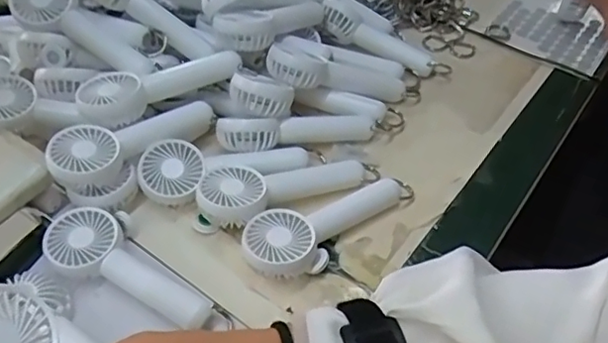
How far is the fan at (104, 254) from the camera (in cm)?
43.7
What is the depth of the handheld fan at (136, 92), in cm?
51.8
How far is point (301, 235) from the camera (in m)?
0.459
